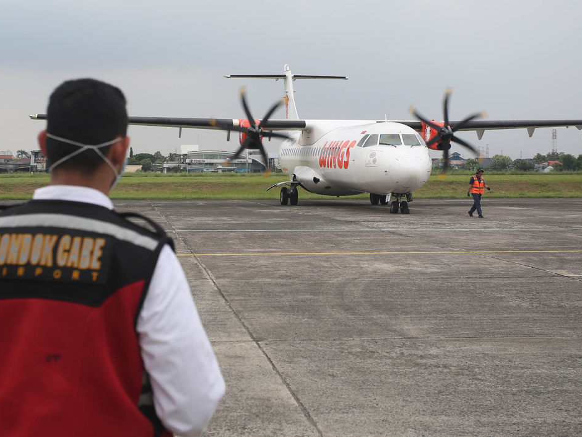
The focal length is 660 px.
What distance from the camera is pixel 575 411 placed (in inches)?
178

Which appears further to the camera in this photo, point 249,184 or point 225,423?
point 249,184

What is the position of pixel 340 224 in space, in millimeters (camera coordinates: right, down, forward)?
(1391, 157, 18579)

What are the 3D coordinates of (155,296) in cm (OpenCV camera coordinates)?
(-36, 21, 175)

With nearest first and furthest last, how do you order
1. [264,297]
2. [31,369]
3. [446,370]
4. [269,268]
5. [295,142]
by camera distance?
[31,369] → [446,370] → [264,297] → [269,268] → [295,142]

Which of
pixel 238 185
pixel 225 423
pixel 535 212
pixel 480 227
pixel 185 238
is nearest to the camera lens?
pixel 225 423

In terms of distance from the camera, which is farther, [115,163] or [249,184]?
[249,184]

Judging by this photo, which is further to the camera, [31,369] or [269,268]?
[269,268]

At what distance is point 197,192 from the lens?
129 ft

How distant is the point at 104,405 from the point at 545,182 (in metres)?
44.2

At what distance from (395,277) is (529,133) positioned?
23334 millimetres

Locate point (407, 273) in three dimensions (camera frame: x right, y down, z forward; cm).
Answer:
(177, 84, 1004)

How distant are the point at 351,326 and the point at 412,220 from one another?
43.7 ft

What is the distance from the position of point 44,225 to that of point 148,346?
44 centimetres

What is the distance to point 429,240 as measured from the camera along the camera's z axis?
47.1 ft

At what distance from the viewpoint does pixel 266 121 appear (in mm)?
26403

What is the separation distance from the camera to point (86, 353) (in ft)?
5.73

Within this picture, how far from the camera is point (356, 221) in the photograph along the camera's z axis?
1939 cm

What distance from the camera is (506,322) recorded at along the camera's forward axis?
7.01 metres

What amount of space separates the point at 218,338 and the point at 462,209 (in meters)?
20.6

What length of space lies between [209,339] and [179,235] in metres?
9.47

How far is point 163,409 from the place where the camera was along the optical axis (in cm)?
179

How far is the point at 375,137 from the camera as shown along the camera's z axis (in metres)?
22.1
